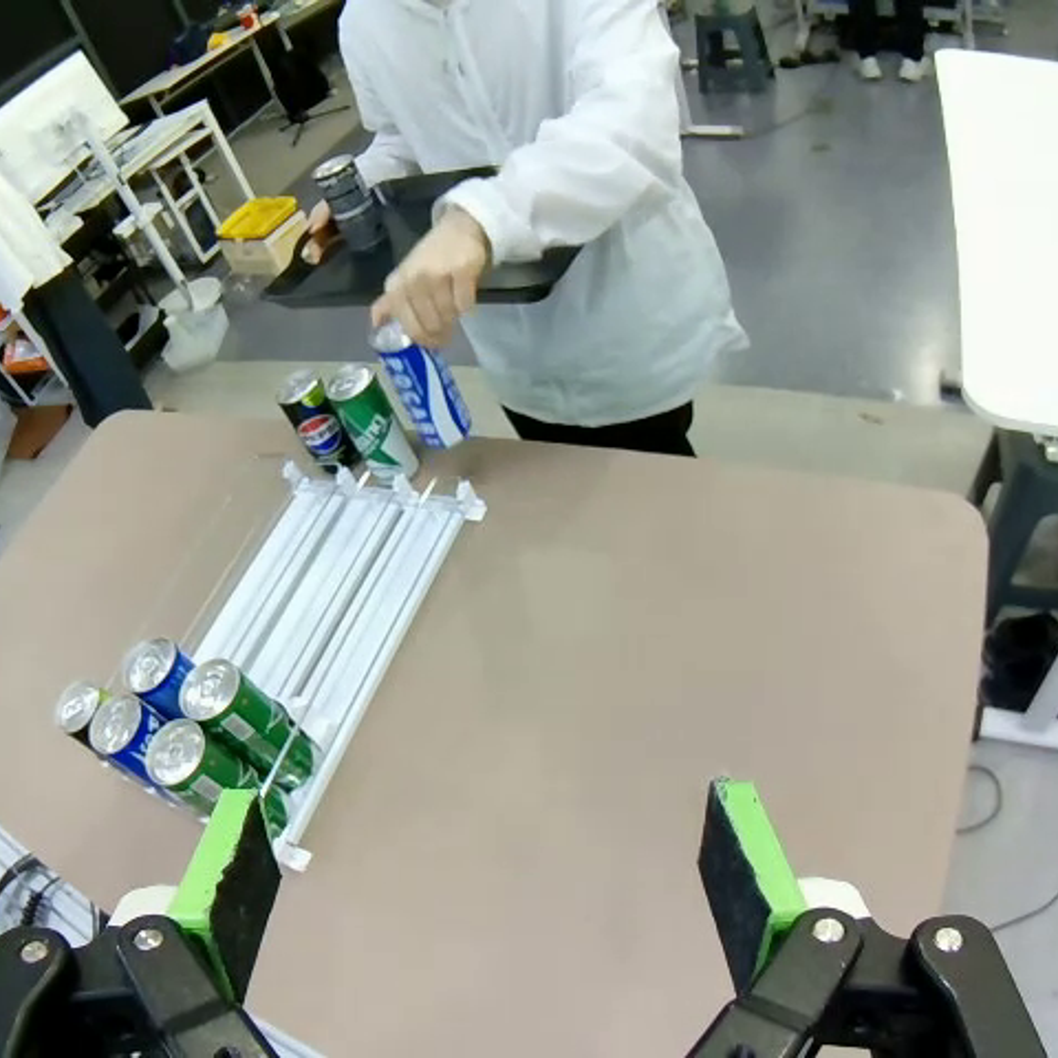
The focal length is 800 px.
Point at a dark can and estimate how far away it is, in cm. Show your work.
Position in the image: (307, 406)
Edges: (291, 374), (336, 466)
Size in pixels = √((336 − 291)² + (466 − 374)²) = 102 px
Real size ≈ 10.8 cm
Distance from the camera = focal length × real size / size in pixels = 800 × 10.8 / 102 = 84.7 cm
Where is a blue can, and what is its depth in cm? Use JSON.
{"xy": [159, 666], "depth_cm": 57.1}
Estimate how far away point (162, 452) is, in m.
1.015
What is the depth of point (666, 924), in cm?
49.4
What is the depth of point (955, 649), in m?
0.549
